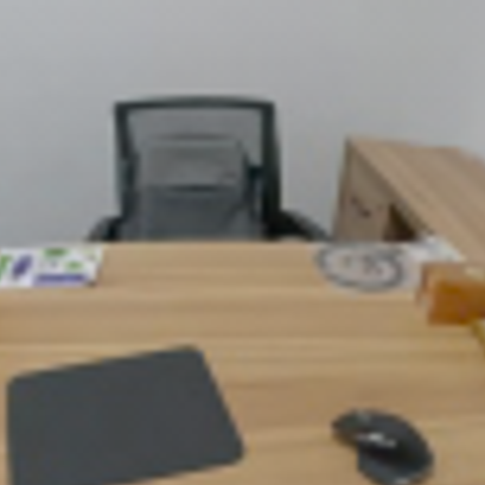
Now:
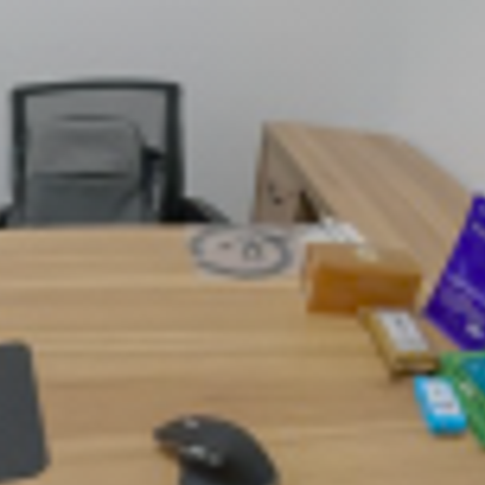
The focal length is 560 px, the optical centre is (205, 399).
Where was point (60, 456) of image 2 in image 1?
[252, 446]
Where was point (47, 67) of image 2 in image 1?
[137, 83]
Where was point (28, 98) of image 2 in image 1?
[131, 114]
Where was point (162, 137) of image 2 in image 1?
[260, 153]
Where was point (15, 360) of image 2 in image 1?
[190, 363]
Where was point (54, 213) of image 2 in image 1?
[168, 225]
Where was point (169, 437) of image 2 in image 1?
[344, 427]
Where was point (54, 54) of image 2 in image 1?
[138, 68]
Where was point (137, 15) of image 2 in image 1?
[217, 32]
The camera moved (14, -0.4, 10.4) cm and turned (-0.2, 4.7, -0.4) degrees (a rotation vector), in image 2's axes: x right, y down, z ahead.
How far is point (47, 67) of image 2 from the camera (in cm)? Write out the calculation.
Same point in image 1: (137, 83)
Lens distortion: too large to triangulate
Depth ~ 157.4 cm
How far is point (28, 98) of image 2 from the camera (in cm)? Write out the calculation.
Same point in image 1: (131, 114)
Lens distortion: too large to triangulate
Depth ~ 117.9 cm
